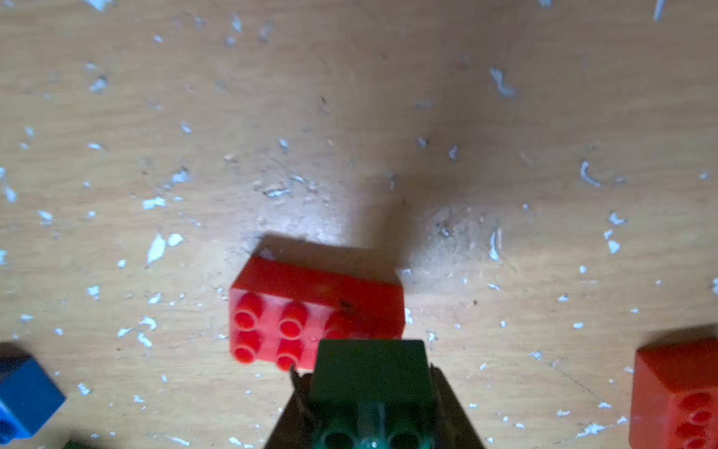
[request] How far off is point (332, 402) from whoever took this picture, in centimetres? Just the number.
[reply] 7.5
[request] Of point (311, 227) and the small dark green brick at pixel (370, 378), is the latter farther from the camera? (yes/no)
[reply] no
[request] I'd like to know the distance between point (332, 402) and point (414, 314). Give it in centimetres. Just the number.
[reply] 6.5
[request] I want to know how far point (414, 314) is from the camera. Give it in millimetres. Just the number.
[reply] 133
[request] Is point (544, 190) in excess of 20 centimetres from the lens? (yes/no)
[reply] no
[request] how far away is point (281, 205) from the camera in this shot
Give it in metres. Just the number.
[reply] 0.115
